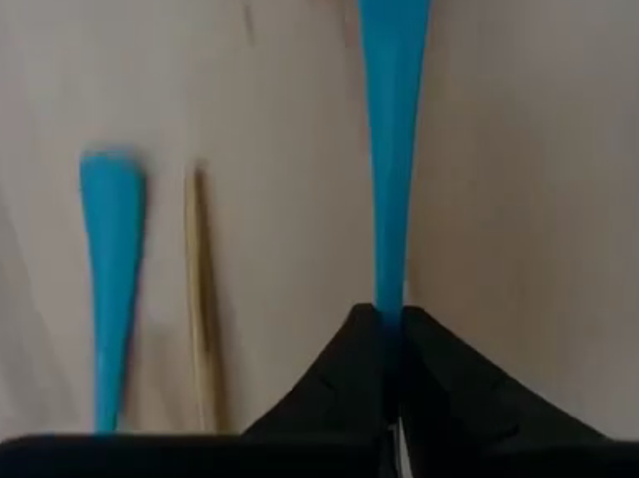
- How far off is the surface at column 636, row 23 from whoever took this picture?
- 10.3 cm.
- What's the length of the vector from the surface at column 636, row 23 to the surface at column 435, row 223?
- 5.7 cm.
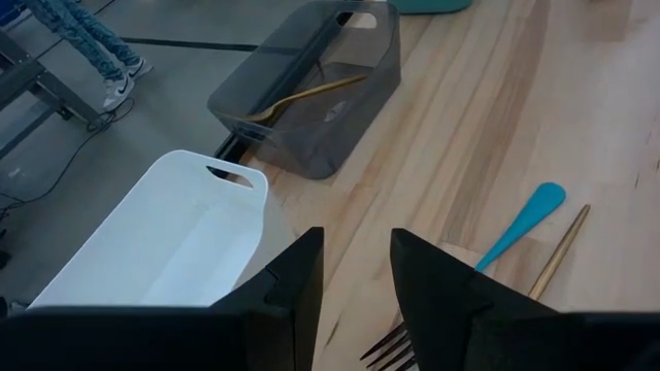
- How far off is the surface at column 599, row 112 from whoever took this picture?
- 29.2 cm.
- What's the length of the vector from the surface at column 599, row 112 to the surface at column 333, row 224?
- 25.7 cm.
